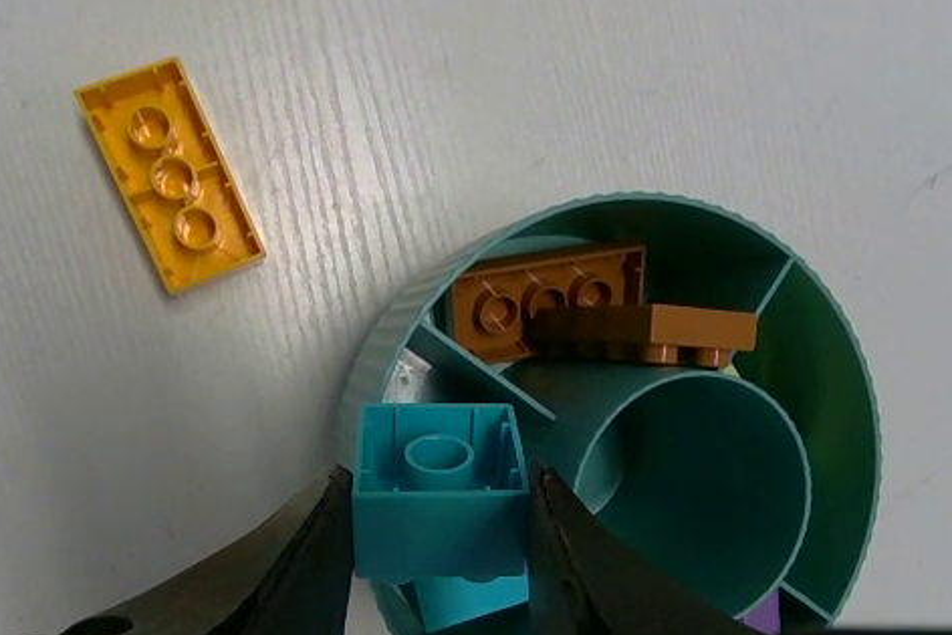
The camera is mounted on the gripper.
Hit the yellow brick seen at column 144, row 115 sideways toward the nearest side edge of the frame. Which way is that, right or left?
Left.
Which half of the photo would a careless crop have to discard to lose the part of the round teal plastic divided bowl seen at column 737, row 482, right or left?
Right.
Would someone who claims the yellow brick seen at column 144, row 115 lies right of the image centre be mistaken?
Yes.
